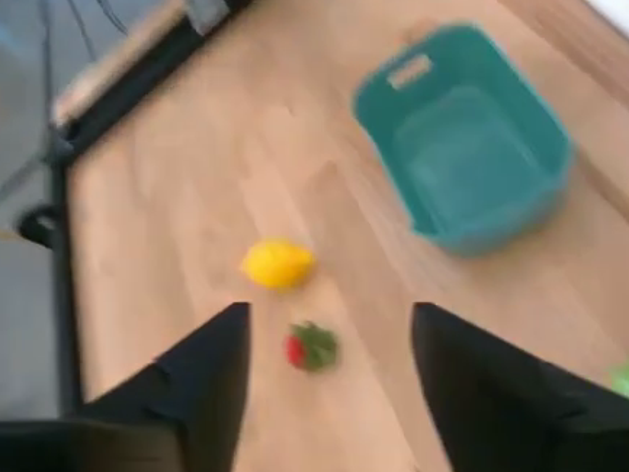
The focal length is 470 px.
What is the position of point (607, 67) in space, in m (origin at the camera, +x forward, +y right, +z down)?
(0.330, 0.200, -0.115)

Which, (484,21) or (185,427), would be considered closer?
(185,427)

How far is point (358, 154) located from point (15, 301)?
2.384 metres

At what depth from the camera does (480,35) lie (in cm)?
32.8

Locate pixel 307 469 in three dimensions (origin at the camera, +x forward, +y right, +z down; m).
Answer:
(0.333, -0.005, 0.168)

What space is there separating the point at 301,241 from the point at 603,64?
10.09 inches

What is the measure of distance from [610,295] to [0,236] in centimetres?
296.6

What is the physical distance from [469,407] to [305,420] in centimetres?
29.0

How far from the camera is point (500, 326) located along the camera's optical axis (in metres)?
0.305

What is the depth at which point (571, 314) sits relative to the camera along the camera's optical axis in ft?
0.940

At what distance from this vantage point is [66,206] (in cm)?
62.3

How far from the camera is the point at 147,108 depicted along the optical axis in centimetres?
61.4

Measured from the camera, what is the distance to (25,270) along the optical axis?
2.272m

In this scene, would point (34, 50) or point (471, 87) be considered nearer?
point (471, 87)

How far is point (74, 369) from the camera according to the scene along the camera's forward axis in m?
0.493

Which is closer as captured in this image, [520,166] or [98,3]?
[520,166]

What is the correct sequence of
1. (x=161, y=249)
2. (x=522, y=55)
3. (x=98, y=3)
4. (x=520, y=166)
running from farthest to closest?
(x=98, y=3) → (x=161, y=249) → (x=522, y=55) → (x=520, y=166)

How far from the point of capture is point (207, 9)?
1.927 feet

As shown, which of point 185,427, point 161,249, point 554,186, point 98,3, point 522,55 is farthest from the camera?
point 98,3

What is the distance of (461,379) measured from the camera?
0.083 metres

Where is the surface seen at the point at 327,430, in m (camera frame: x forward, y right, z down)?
(0.336, 0.009, 0.140)

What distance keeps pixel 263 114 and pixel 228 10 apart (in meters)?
0.182

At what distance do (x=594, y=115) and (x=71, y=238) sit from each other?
582mm
